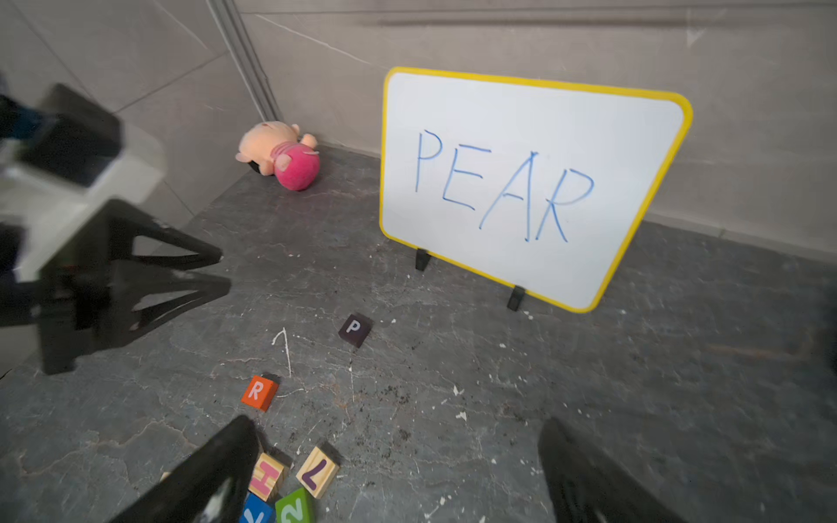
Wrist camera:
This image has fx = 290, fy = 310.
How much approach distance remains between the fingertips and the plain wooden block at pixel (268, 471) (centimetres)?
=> 11.1cm
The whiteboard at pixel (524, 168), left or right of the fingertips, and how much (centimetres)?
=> right by 12.7cm
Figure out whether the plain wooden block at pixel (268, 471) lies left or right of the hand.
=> left
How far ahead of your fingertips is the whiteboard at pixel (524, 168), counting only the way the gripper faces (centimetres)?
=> 26.0cm
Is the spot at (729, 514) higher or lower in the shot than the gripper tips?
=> lower
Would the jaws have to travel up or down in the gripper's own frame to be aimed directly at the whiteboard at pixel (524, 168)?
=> up
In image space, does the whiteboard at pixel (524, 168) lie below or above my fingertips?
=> above
